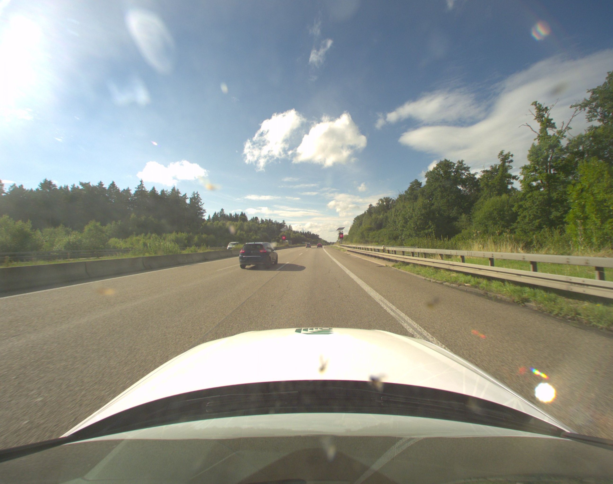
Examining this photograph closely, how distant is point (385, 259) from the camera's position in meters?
17.7

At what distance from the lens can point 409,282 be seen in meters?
8.80

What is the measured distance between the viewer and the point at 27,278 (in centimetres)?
856

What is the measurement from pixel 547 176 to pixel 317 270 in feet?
142

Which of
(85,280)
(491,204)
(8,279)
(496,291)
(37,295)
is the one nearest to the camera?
(496,291)

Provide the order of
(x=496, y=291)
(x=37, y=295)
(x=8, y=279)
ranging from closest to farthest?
(x=496, y=291) → (x=37, y=295) → (x=8, y=279)

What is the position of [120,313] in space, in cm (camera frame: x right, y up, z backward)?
(-427, -162, -515)

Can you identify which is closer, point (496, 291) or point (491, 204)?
point (496, 291)

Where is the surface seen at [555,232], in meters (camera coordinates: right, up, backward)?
(15.54, 0.48, -14.58)

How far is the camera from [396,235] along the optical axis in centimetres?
6015

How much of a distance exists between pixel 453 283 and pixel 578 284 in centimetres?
333

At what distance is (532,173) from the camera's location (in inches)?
1496

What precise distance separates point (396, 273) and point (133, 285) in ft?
37.2

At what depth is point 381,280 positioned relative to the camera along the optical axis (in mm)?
9157

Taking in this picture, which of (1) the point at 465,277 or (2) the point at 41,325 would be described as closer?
(2) the point at 41,325

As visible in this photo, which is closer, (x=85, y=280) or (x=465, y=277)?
(x=465, y=277)

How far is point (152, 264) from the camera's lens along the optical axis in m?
15.1

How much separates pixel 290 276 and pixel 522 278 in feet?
26.2

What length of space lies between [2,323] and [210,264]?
43.7ft

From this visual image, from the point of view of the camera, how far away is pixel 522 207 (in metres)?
39.3

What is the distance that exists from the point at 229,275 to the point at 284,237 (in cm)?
6782

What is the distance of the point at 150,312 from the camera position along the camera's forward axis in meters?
5.24

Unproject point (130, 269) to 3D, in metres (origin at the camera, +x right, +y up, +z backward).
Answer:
(-10.40, -1.63, -13.20)
